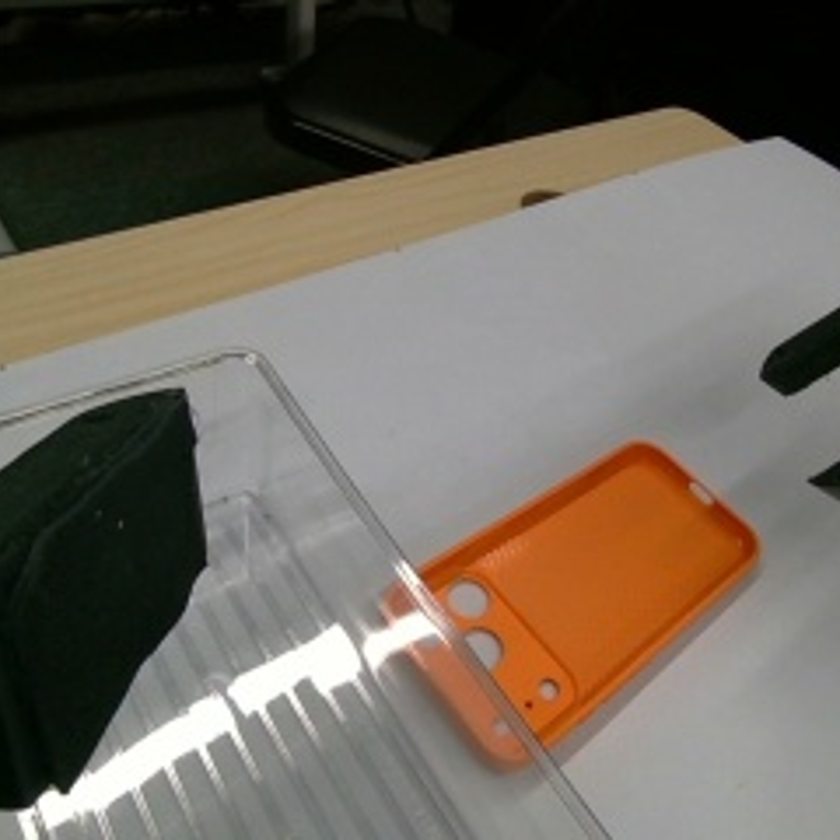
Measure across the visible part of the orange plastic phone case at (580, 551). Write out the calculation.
Real size ≈ 7.4 cm
Edge pixels: (538, 497), (657, 649)
Size in the image = √((657 - 538)² + (649 - 497)²) = 193 px
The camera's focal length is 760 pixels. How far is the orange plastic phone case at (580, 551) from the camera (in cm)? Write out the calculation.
Depth = focal length × real size / size in the image = 760 × 7.4 / 193 = 29.1 cm
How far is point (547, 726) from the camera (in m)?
0.256
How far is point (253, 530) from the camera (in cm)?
28.3
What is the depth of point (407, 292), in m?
0.398
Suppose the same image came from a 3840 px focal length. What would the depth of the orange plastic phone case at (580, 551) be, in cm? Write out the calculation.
Depth = focal length × real size / size in the image = 3840 × 7.4 / 193 = 147.2 cm
